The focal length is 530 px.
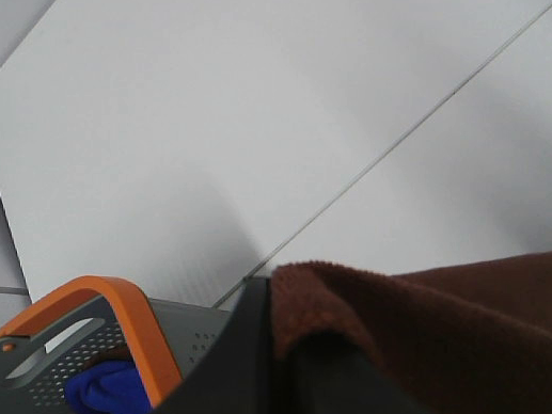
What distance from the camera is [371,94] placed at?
506mm

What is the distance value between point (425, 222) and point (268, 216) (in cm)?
16.0

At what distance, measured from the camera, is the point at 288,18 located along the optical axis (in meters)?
0.580

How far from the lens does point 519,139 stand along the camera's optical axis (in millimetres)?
427

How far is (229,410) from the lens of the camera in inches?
2.77

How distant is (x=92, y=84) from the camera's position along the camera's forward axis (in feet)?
2.450

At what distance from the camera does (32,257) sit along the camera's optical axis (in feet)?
2.388

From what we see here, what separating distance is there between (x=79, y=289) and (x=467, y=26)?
391 millimetres

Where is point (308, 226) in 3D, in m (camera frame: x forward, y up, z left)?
(0.513, -0.019, -0.031)

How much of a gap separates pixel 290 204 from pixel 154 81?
0.280 m

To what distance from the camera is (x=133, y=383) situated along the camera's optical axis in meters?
0.474

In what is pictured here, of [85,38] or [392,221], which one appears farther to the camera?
[85,38]

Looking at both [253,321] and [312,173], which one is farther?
[312,173]

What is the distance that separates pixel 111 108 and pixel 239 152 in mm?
239

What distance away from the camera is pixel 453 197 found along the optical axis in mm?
445

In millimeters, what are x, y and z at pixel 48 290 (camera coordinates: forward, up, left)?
(694, -108, 296)

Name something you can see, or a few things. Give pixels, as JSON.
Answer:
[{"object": "towel", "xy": [455, 337]}]

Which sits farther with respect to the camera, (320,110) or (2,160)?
(2,160)
